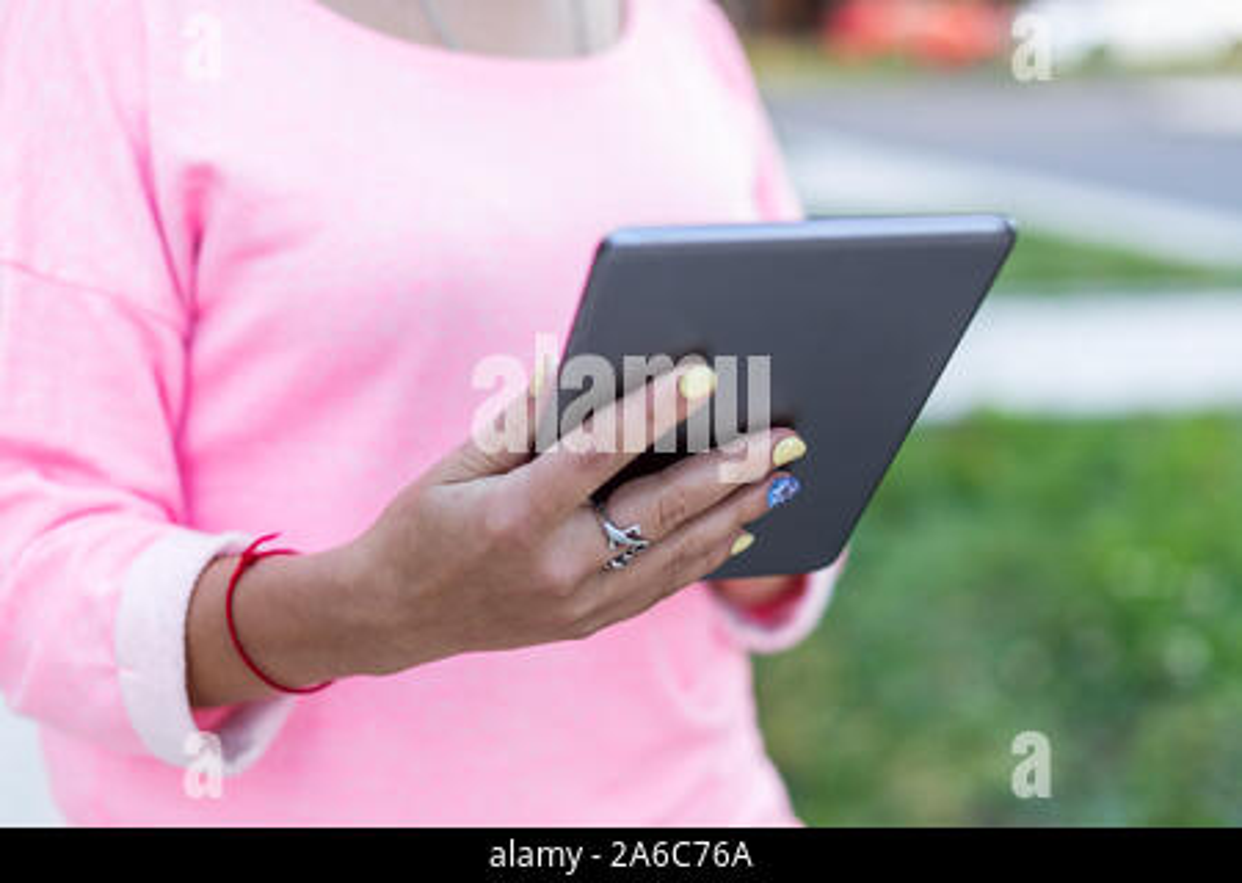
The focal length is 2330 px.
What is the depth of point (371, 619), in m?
0.851
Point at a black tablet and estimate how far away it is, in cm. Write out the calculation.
Pixel: (790, 343)
Endpoints: (564, 365), (961, 332)
Apparent span = √((961 − 564)² + (365 − 332)²) = 398 px
Actual span ≈ 14.3 cm
Distance = focal length × actual span / apparent span = 2330 × 14.3 / 398 = 83.7 cm
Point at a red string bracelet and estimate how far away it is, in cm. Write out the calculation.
Pixel: (233, 624)
Endpoints: (247, 547), (277, 691)
Apparent span = √((277 − 247)² + (691 − 547)²) = 147 px
Actual span ≈ 5.6 cm
Distance = focal length × actual span / apparent span = 2330 × 5.6 / 147 = 88.8 cm
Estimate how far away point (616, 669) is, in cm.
99.6
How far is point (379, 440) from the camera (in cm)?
93.4
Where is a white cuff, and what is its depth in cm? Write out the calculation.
Pixel: (166, 655)
Endpoints: (153, 544), (224, 771)
Apparent span = √((224 − 153)² + (771 − 544)²) = 238 px
Actual span ≈ 8.9 cm
Distance = focal length × actual span / apparent span = 2330 × 8.9 / 238 = 87.1 cm
